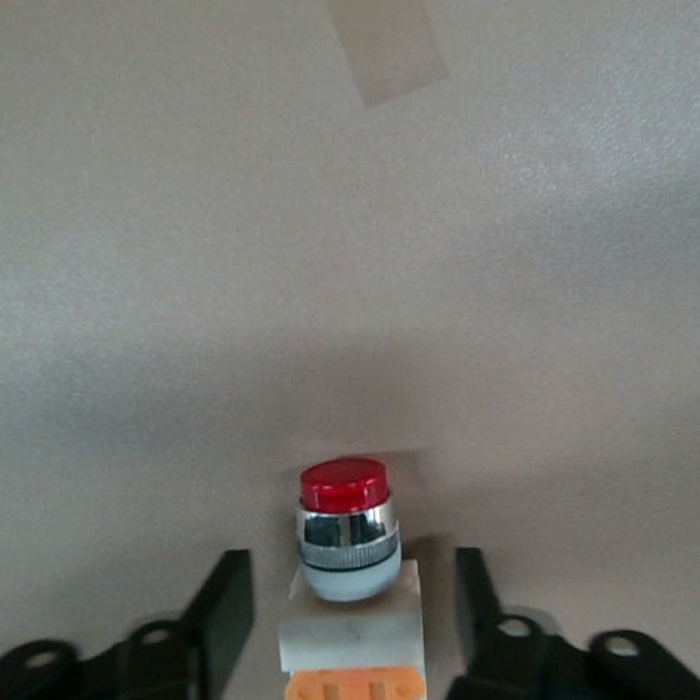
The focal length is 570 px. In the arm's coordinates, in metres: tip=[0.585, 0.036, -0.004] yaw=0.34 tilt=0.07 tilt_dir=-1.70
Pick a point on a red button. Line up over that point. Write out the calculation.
Red button: at (350, 592)
Going straight down, the gripper lands at: (354, 577)
Error right in the image ≈ 0.000 m
Error up in the image ≈ 0.004 m
Image right, in the arm's axes = (cos(yaw), sin(yaw)) = (cos(0.34), sin(0.34)) = (0.943, 0.333)
Image up, in the arm's axes = (-sin(yaw), cos(yaw)) = (-0.333, 0.943)
Move = error right * image right + error up * image up = 0.000 * (0.943, 0.333) + 0.004 * (-0.333, 0.943) = (-0.001, 0.004) m
Goal = tip + move = (0.585, 0.036) + (-0.001, 0.004) = (0.584, 0.040) m
Distance to move = sqrt((-0.001)^2 + 0.004^2) = 0.004 m
Lined up already (within 0.02 m)? 0.004 < 0.02, so yes
